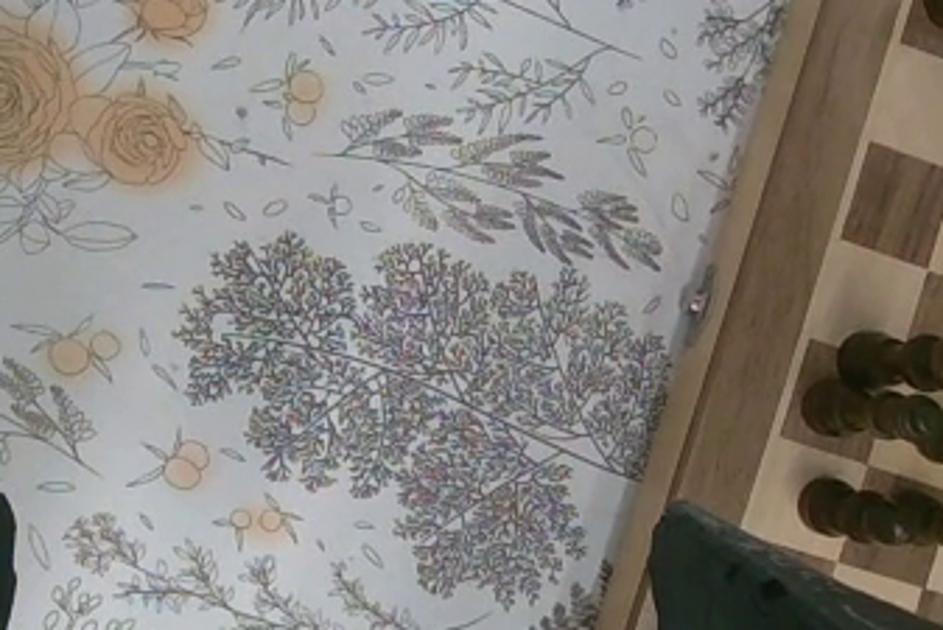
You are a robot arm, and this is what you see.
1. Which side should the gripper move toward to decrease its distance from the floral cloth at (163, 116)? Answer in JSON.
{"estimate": "left"}
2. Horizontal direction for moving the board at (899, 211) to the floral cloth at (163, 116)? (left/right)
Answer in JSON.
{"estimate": "left"}
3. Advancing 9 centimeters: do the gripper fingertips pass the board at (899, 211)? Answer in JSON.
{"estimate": false}
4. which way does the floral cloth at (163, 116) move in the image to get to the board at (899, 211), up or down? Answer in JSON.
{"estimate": "down"}
